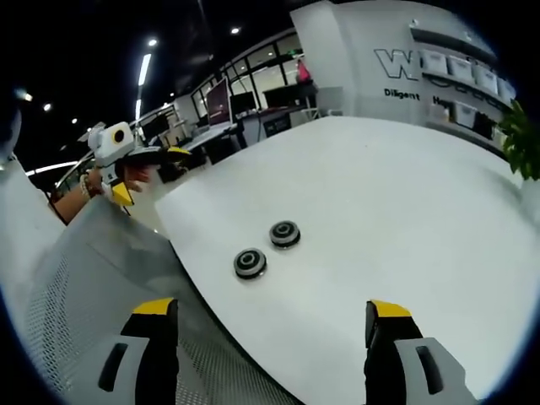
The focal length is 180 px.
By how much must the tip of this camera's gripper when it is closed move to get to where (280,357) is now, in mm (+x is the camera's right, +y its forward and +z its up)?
(4, 7, -76)

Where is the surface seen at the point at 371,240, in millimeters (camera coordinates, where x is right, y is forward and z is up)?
(137, 217, -35)

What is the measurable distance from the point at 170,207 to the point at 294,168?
36.8cm

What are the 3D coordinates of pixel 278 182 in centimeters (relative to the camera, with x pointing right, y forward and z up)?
(1.3, 40.7, 7.4)

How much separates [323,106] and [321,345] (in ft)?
8.587

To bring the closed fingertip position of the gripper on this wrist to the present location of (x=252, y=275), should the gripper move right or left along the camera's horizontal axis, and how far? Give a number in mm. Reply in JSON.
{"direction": "left", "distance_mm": 28}

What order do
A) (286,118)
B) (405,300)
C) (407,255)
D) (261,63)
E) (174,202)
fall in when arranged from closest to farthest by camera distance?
(405,300)
(407,255)
(174,202)
(286,118)
(261,63)

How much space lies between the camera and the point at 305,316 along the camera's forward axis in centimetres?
16.3

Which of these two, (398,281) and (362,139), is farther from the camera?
(362,139)

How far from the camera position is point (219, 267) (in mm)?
244

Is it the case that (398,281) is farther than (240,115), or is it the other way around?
(240,115)

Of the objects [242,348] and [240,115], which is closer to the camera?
[242,348]

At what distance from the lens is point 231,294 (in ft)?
0.673

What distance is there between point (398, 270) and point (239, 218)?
10.87 inches

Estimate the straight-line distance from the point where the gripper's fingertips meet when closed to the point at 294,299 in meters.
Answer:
0.069

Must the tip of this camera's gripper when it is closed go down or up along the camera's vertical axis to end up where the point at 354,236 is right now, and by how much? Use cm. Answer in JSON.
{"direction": "up", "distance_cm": 3.1}

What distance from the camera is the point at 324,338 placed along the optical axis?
13.8cm

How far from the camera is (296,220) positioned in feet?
0.945

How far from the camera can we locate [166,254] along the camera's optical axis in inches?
11.69

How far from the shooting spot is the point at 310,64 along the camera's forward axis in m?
1.799

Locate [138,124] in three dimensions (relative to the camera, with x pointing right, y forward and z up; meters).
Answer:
(-4.018, 3.736, 2.725)

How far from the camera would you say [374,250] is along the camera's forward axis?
0.204m

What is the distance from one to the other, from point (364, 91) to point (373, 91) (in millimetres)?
128

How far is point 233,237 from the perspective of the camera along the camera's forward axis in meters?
0.292

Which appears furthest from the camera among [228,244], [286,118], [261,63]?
[261,63]

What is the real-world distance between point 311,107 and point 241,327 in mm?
2701

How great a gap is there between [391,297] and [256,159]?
552 millimetres
